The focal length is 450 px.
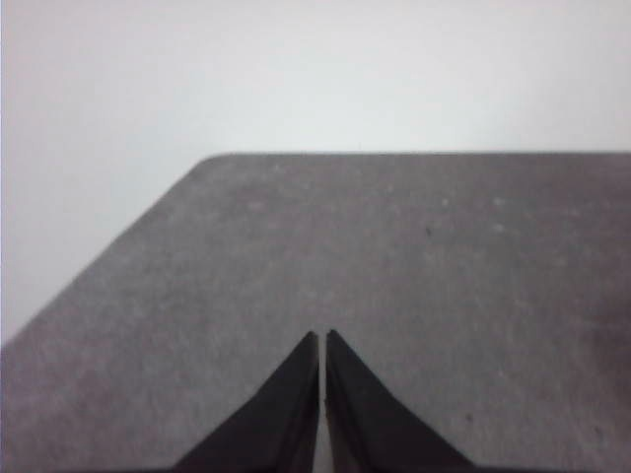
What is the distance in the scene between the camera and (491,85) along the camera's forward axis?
66.7cm

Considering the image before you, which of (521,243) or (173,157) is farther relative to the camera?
(173,157)

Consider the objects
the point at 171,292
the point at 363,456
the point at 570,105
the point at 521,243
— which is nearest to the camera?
the point at 363,456

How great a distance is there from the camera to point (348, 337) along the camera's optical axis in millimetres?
341

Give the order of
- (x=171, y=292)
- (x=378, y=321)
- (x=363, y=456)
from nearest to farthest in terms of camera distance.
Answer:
(x=363, y=456), (x=378, y=321), (x=171, y=292)

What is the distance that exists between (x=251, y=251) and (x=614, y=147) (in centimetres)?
59.6

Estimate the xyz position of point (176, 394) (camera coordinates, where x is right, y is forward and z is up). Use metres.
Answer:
(-0.097, 0.298, -0.104)

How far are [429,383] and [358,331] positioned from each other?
0.226 feet

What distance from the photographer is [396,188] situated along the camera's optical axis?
0.60 metres

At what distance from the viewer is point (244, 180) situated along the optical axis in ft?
2.10

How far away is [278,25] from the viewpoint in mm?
648

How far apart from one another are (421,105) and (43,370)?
1.923ft

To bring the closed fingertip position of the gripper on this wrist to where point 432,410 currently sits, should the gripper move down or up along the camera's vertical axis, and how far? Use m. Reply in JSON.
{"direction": "down", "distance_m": 0.079}

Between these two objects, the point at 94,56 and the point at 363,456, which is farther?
the point at 94,56

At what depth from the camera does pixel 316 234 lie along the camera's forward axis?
0.49m

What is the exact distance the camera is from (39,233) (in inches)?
32.60

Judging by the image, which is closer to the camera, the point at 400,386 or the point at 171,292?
the point at 400,386

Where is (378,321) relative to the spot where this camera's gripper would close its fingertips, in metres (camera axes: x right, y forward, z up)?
(0.043, 0.234, -0.038)

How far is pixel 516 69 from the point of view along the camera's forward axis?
65.5 cm

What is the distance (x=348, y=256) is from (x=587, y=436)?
0.24 meters

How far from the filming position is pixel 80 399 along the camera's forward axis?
296 millimetres

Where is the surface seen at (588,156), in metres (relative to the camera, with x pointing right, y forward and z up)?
(0.404, 0.685, 0.123)

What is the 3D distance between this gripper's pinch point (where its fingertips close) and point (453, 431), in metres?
0.18

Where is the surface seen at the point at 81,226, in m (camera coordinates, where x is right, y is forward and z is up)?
(-0.438, 0.817, 0.020)

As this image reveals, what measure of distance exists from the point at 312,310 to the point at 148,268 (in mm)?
176

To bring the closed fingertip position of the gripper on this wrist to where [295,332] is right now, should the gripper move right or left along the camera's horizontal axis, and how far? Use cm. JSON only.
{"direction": "left", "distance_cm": 2.2}

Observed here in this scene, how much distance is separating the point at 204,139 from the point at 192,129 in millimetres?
23
